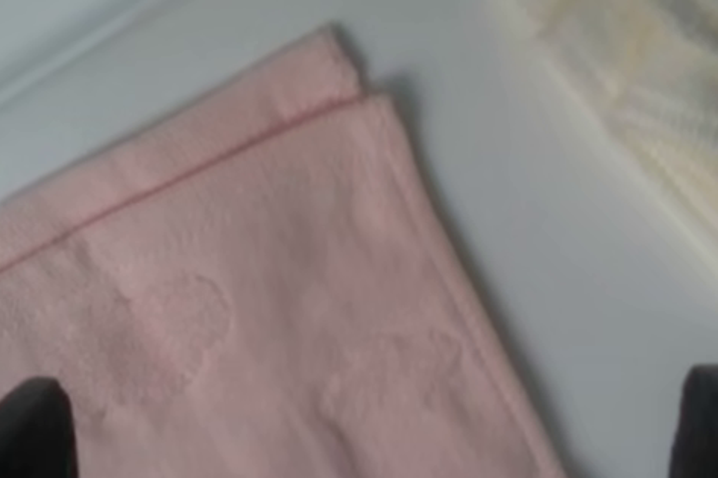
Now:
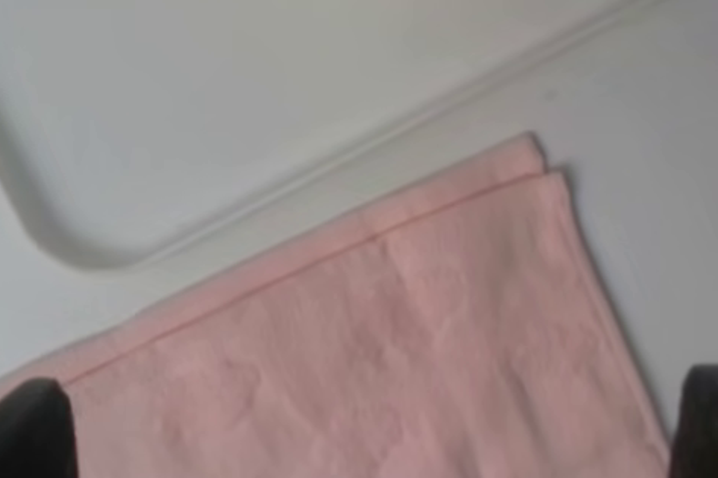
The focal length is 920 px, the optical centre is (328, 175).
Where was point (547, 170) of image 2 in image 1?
[365, 91]
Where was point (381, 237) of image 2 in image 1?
[76, 235]
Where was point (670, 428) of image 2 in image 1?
[576, 463]
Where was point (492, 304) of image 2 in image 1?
[283, 320]
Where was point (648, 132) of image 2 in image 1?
[543, 5]
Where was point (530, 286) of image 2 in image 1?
[346, 283]
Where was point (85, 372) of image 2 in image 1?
out of view
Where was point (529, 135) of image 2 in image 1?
[330, 31]
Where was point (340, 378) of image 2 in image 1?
hidden
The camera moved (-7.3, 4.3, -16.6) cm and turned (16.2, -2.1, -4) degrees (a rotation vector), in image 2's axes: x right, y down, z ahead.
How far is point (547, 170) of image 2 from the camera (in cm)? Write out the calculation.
In image 1: (365, 91)
Lens distortion: small
Without the rotation = (365, 91) rotated by (-16.2, 2.1, 4) degrees = (396, 358)
Disparity in y = 358 - 170 = 188 px
Pixels from centre = 358 - 175 = 183 px
Depth = (focal length * move down - pixels from centre * move ahead) / disparity = (920 * 4.3 - 183 * (-16.6)) / 188 = (3956 - (-3037.8)) / 188 = 6993.8 / 188 = 37.2 cm
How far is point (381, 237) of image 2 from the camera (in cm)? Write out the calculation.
In image 1: (76, 235)
Lens distortion: small
Without the rotation = (76, 235) rotated by (-16.2, 2.1, 4) degrees = (85, 488)
Disparity in x = 85 - 381 = -296 px
Pixels from centre = 85 - 328 = -243 px
Depth = (focal length * move right - pixels from centre * move ahead) / disparity = (920 * (-7.3) - (-243) * (-16.6)) / (-296) = (-6716 - 4033.8) / (-296) = -10749.8 / (-296) = 36.3 cm
